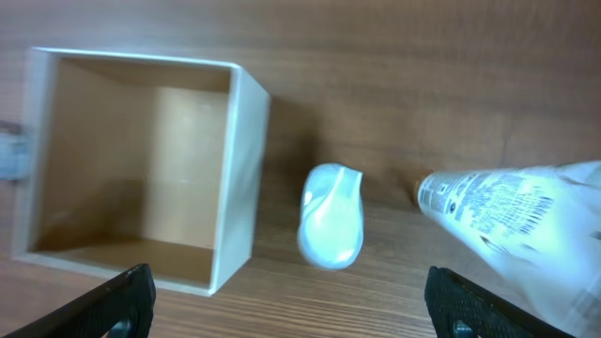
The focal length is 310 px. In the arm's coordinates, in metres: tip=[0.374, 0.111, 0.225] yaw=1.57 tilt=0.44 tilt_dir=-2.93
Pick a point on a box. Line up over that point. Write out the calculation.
Box: at (138, 192)
Where the gripper would land: (311, 232)
Offset right in the picture ~ -0.213 m
Offset up in the picture ~ 0.007 m
Picture right, in the arm's axes = (cos(yaw), sin(yaw)) = (cos(1.57), sin(1.57)) = (0.001, 1.000)
Picture up, in the arm's axes = (-sin(yaw), cos(yaw)) = (-1.000, 0.001)
Move = offset right * picture right + offset up * picture up = -0.213 * (0.001, 1.000) + 0.007 * (-1.000, 0.001) = (-0.007, -0.213) m
Target = tip + move = (0.374, 0.111) + (-0.007, -0.213) = (0.367, -0.102) m
Distance to move = sqrt((-0.007)**2 + (-0.213)**2) = 0.213 m
Lined up already (within 0.02 m)? 0.213 >= 0.02, so no
